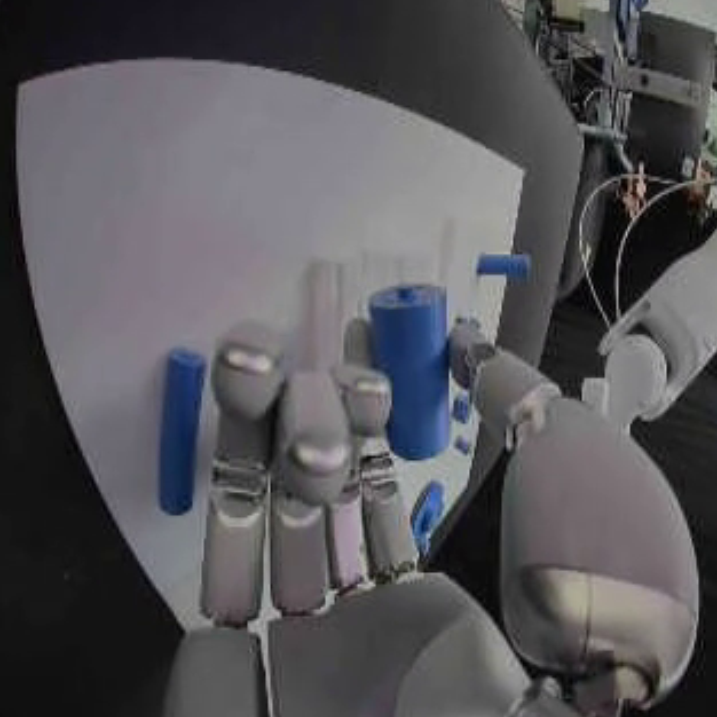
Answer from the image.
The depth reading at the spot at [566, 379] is 1331 millimetres.
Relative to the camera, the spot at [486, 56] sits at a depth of 194 millimetres.
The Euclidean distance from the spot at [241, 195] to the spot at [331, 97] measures 56 millimetres.
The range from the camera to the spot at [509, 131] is 253 millimetres.
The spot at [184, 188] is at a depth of 100 millimetres.
